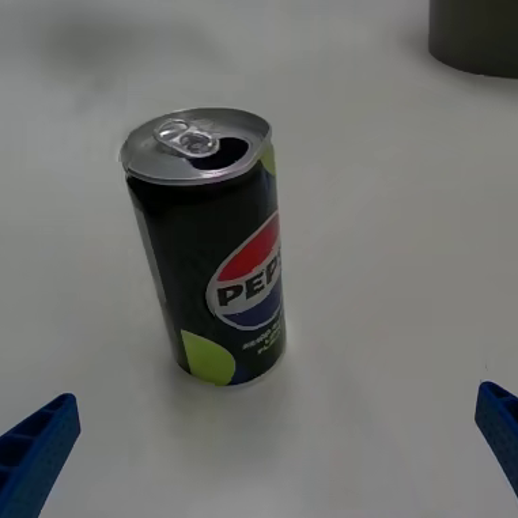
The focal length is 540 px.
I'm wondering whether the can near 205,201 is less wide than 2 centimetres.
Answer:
No
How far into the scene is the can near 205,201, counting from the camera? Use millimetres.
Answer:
Estimated at 165 millimetres.
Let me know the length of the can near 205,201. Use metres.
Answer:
About 0.109 metres.
